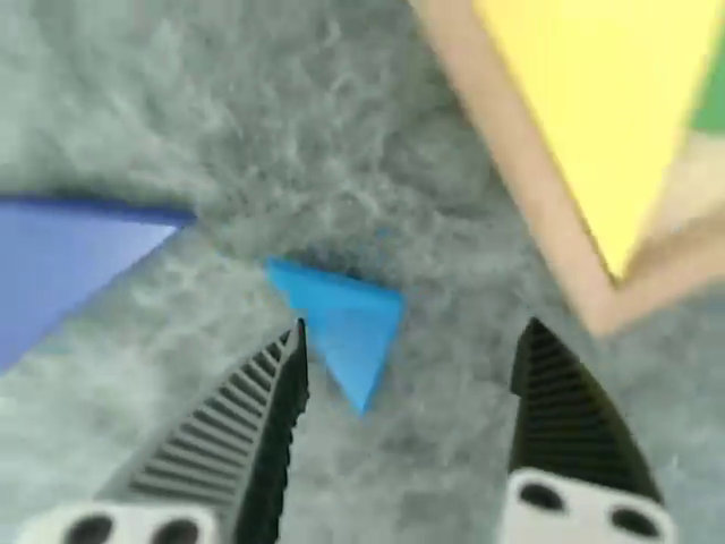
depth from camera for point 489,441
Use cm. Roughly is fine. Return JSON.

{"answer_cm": 15}

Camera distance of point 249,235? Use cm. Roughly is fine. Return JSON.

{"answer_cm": 13}

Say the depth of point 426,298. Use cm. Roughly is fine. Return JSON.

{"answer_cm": 13}

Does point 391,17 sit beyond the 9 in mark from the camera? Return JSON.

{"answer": false}

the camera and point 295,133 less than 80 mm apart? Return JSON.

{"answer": false}

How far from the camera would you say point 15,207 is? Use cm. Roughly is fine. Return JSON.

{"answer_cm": 11}

